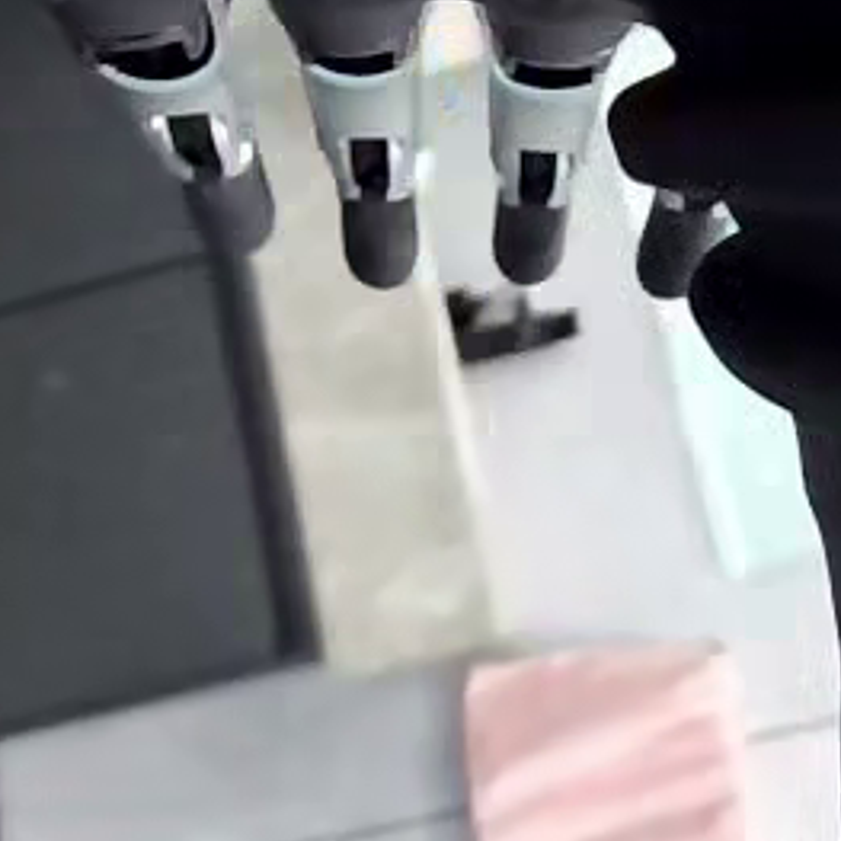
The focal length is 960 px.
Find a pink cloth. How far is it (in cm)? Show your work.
Location: (605, 781)
Opposite edges: (469, 797), (742, 765)
Size in the image = √((742 − 469)² + (797 − 765)²) = 275 px
True size ≈ 32.1 cm
Depth = focal length × true size / size in the image = 960 × 32.1 / 275 = 112.1 cm
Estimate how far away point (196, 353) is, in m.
0.827
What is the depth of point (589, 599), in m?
1.214
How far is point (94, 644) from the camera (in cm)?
78.6
